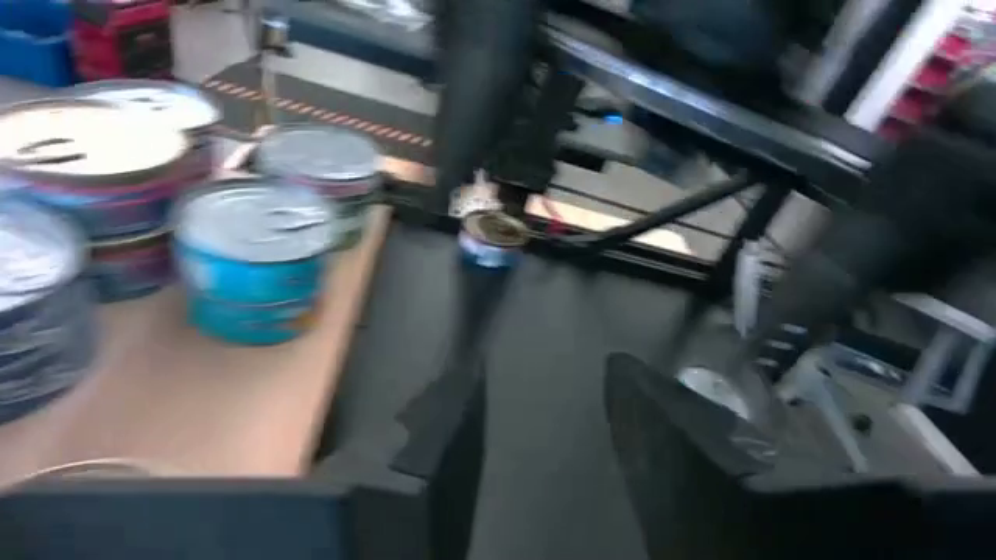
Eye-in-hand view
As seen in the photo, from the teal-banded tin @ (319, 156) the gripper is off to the right.
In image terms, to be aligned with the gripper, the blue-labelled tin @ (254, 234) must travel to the right.
